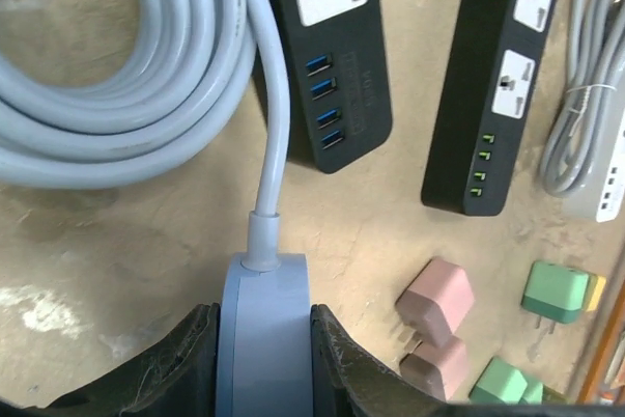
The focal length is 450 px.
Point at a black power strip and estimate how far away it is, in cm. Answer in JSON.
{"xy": [504, 19], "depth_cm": 23.6}
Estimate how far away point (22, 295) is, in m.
0.163
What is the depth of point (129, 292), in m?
0.187
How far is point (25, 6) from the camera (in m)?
0.141
